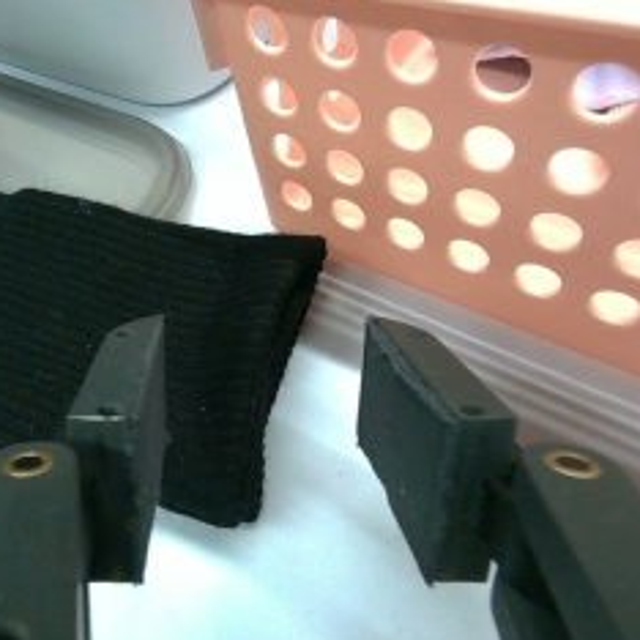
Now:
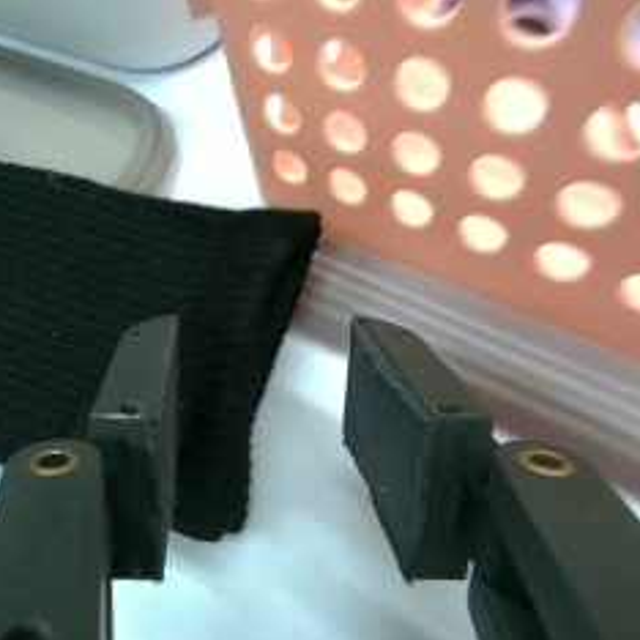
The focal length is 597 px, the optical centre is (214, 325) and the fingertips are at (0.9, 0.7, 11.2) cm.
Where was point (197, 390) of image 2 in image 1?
[217, 395]
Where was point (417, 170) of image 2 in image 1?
[408, 200]
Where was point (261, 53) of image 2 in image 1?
[269, 99]
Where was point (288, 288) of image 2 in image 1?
[296, 305]
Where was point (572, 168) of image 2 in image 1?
[540, 200]
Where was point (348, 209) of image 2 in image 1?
[350, 233]
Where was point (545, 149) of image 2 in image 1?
[516, 184]
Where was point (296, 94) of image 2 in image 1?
[301, 134]
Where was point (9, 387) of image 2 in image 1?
[49, 393]
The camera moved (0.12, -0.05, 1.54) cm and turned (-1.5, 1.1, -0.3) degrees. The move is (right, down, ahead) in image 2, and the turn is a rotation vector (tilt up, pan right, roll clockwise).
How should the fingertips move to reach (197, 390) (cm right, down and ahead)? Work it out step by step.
Match in image 1: (217, 395)
Lens distortion: small, but the point shifts too little to triangulate reliably
Depth ≈ 10.5 cm
Right of the camera = (x - centre x) × depth / focal length = (197 - 214) × 10.5 / 597 = -0.3 cm
Down from the camera = (y - centre y) × depth / focal length = (390 - 325) × 10.5 / 597 = 1.1 cm
From the fingertips = (right, down, depth) - fingertips = (-0.3, 1.1, 10.5) - (0.9, 0.7, 11.2) = (-1.2, 0.4, -0.7) cm
Would the fingertips close on that exact spot? yes
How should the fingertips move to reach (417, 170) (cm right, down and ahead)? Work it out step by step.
Match in image 1: (408, 200)
Lens distortion: small
With the camera's turn undone = (408, 200) rotated by (1.5, -1.1, 0.3) degrees = (397, 185)
Parallax in x = 397 - 417 = -20 px
Pixels from centre = 397 - 214 = 183 px
Depth = (focal length × move right - pixels from centre × move ahead) / parallax = (597 × 0.12 - 183 × 1.54) / (-20) = (71.64 - 281.82) / (-20) = -210.18 / (-20) = 10.5 cm
Right of the camera = (x - centre x) × depth / focal length = (417 - 214) × 10.5 / 597 = 3.6 cm
Down from the camera = (y - centre y) × depth / focal length = (170 - 325) × 10.5 / 597 = -2.7 cm
From the fingertips = (right, down, depth) - fingertips = (3.6, -2.7, 10.5) - (0.9, 0.7, 11.2) = (2.7, -3.4, -0.7) cm
Would the fingertips close on that exact spot? no
